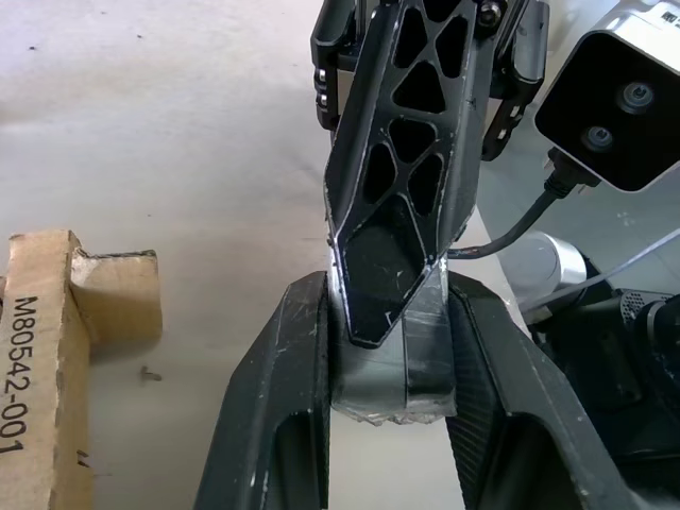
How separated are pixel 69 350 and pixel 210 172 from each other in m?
0.11

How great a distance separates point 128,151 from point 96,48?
79 millimetres

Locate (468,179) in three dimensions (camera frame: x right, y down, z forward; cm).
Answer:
(2.2, -1.4, 7.5)

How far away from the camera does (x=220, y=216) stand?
0.20m

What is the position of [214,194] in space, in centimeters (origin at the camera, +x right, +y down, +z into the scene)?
(-6.1, -2.9, 20.3)

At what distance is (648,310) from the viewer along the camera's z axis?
0.993 feet

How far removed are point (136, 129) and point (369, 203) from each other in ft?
0.61

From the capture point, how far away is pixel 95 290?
12.9 centimetres

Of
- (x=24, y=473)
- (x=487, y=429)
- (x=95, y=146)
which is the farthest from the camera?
(x=95, y=146)

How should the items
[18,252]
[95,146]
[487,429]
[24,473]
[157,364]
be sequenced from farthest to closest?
1. [95,146]
2. [157,364]
3. [18,252]
4. [24,473]
5. [487,429]

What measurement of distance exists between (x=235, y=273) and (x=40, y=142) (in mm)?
111

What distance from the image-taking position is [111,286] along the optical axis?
0.13m

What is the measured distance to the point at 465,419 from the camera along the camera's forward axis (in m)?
0.07

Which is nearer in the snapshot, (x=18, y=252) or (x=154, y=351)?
(x=18, y=252)

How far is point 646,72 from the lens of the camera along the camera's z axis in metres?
0.12

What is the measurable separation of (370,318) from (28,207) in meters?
0.17

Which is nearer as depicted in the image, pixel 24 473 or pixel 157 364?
pixel 24 473

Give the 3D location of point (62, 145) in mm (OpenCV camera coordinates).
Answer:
(-131, -52, 195)

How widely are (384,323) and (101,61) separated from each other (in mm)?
242

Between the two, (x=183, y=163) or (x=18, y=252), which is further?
(x=183, y=163)

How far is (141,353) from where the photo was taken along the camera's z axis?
155 mm

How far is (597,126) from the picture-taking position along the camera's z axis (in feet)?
0.45

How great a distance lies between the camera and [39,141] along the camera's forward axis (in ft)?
0.63
